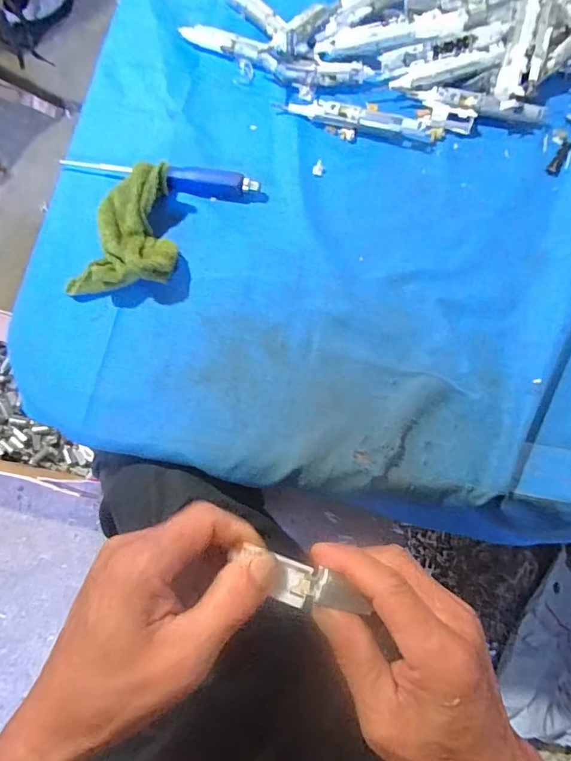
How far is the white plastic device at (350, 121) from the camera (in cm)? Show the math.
Edges: (285, 104), (441, 136)
Physical size parallel to the image plane ≈ 15.6 cm
Size in pixels = sqrt((441 - 285)^2 + (136 - 104)^2) = 159 px
Focal length ≈ 470 px
Depth = focal length * physical size / size in pixels = 470 * 15.6 / 159 = 46.1 cm
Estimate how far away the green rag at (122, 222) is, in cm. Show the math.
Edges: (138, 163), (138, 281)
Physical size parallel to the image plane ≈ 10.3 cm
Size in pixels = 281 - 163 = 118 px
Depth = focal length * physical size / size in pixels = 470 * 10.3 / 118 = 41.0 cm
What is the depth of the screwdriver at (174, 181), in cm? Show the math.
Edges: (64, 167), (261, 186)
Physical size parallel to the image plane ≈ 18.4 cm
Size in pixels = sqrt((261 - 64)^2 + (186 - 167)^2) = 198 px
Depth = focal length * physical size / size in pixels = 470 * 18.4 / 198 = 43.7 cm
